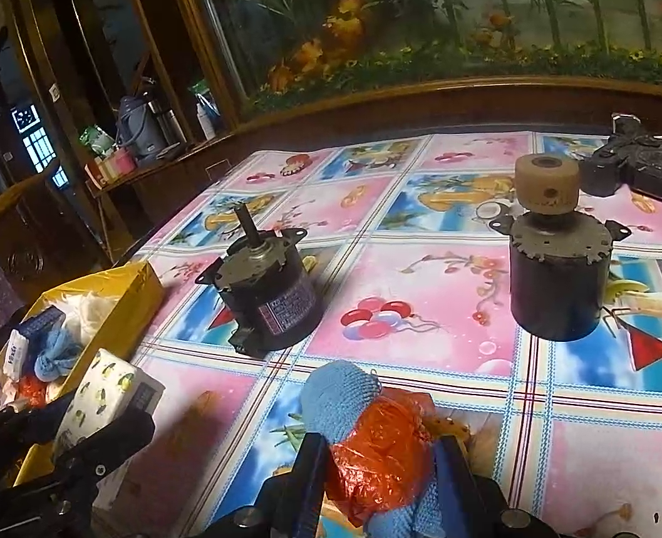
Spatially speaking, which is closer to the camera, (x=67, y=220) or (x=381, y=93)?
(x=381, y=93)

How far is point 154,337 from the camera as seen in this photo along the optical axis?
1.060ft

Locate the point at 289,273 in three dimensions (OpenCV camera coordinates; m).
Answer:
(-0.026, 0.002, 0.235)

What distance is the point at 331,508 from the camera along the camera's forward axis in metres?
0.149

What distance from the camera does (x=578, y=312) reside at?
0.558 feet

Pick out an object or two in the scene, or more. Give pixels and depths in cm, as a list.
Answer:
- bare shaft (248, 225): 24.0 cm
- blue knitted cloth (340, 395): 12.1 cm
- tan wheel (548, 186): 15.9 cm

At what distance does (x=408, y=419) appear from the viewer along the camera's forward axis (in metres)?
0.112

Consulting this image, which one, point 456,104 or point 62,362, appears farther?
point 456,104

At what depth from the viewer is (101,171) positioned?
1.832 metres

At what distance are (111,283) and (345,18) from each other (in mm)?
1147

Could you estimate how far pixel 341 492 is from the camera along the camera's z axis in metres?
0.101

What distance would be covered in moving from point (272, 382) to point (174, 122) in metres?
1.736

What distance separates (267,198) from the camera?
1.708ft

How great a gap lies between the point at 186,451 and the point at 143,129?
1.728m

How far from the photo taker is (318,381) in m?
0.130

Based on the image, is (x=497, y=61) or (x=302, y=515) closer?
(x=302, y=515)

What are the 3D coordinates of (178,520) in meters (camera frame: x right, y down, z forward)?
(-0.089, 0.130, 0.164)

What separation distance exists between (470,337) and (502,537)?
15.6 centimetres
